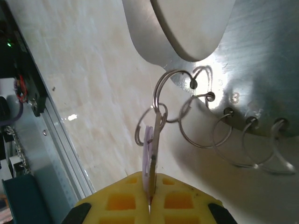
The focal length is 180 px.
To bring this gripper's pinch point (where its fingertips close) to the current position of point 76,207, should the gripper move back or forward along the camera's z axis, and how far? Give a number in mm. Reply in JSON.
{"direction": "back", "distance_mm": 31}

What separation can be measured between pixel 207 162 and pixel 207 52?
0.170 ft

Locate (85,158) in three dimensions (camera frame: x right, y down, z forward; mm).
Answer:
(-71, 49, 203)

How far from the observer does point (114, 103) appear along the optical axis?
137mm

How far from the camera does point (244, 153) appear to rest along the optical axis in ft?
0.252

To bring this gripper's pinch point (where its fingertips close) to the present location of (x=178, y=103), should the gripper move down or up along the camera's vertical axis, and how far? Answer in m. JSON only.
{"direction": "up", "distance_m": 0.041}

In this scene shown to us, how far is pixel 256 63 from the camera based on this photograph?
0.216ft

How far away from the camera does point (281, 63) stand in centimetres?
6.1

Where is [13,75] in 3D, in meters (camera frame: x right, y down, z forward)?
(-0.214, -0.060, 0.287)

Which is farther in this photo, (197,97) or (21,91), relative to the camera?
(21,91)

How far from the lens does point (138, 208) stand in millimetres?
61

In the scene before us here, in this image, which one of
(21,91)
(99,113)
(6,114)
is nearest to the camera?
(99,113)

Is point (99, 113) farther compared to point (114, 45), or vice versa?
point (99, 113)

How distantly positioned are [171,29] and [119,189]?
0.249 feet

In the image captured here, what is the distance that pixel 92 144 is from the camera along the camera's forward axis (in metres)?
0.183

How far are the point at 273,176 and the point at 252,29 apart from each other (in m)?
0.056

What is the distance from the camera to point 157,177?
0.280 feet

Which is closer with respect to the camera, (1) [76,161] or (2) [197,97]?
(2) [197,97]

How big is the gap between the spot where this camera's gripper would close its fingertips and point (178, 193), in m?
0.024

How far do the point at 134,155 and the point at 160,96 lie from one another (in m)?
0.053

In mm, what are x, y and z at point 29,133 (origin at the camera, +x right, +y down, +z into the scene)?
(-271, 43, 410)

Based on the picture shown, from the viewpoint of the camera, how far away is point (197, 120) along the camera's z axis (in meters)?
0.090

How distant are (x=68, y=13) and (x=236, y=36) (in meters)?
0.148

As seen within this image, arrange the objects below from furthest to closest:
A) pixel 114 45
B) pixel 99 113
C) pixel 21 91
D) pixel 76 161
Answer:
pixel 21 91 > pixel 76 161 > pixel 99 113 > pixel 114 45

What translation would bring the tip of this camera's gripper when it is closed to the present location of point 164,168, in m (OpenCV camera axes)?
(0.009, -0.002, 0.021)

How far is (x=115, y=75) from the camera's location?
128 mm

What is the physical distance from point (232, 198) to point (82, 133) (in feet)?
0.509
